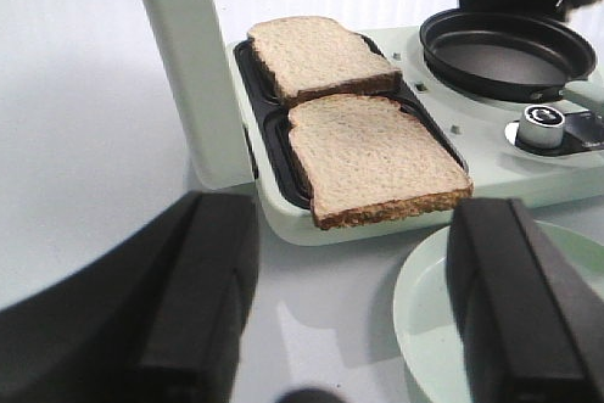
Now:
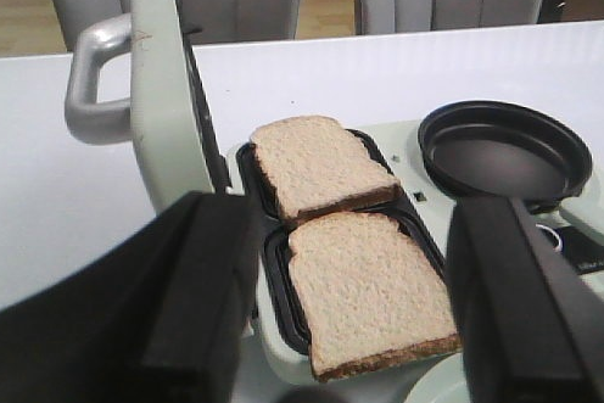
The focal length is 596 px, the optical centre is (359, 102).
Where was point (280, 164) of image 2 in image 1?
[279, 54]
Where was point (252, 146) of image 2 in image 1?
[250, 41]
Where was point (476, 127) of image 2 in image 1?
[478, 31]
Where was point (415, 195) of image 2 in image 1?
[417, 86]
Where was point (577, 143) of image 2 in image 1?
[582, 44]
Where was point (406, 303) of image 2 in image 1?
[408, 167]
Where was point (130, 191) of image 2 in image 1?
[126, 90]
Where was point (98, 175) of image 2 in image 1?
[93, 76]
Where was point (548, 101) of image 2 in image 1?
hidden
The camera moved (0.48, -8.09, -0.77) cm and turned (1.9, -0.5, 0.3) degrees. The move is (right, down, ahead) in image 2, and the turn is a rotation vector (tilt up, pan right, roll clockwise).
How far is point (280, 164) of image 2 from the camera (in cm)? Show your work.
Match in image 1: (279, 54)
Lens distortion: small
Without the rotation = (279, 54) rotated by (-1.9, 0.5, -0.3) degrees = (284, 74)
Parallax in y = 74 - 164 = -90 px
Pixels from centre = 74 - 102 = -28 px
Depth = (focal length * move down - pixels from centre * move ahead) / parallax = (596 * (-8.09) - (-28) * (-0.77)) / (-90) = (-4821.64 - 21.56) / (-90) = -4843.2 / (-90) = 53.8 cm
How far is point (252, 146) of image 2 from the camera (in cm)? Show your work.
Match in image 1: (250, 41)
Lens distortion: small
Without the rotation = (250, 41) rotated by (-1.9, 0.5, -0.3) degrees = (255, 62)
Parallax in y = 62 - 146 = -84 px
Pixels from centre = 62 - 102 = -40 px
Depth = (focal length * move down - pixels from centre * move ahead) / parallax = (596 * (-8.09) - (-40) * (-0.77)) / (-84) = (-4821.64 - 30.8) / (-84) = -4852.44 / (-84) = 57.8 cm
